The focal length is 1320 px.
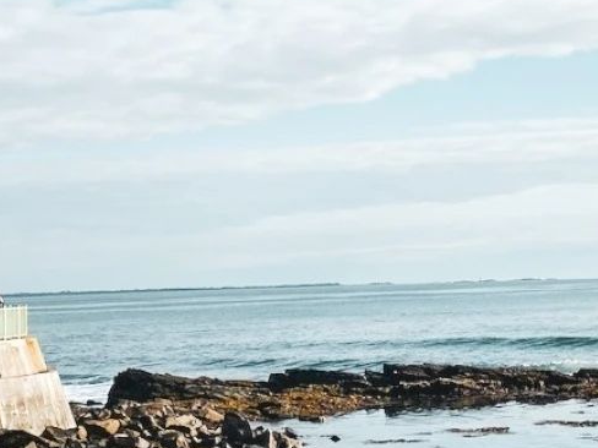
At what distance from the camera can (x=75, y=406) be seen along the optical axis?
4614 cm

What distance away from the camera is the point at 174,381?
56.0 meters

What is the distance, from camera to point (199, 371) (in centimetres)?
7596

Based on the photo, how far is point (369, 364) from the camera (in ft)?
255

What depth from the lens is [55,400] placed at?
35.3m

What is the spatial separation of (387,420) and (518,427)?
594cm

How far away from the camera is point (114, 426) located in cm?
3667

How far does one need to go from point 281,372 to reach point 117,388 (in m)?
9.45

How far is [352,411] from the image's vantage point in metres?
49.4

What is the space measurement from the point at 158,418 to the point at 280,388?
1668 centimetres

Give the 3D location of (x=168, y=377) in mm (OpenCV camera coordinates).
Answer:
(-5561, 6584, 56684)

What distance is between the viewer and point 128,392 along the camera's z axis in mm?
55281

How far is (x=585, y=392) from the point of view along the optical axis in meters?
51.5

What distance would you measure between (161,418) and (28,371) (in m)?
7.27

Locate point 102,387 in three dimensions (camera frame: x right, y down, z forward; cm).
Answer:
(-969, 809, 6562)

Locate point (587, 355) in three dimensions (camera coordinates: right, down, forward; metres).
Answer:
(16.76, 7.66, 75.93)
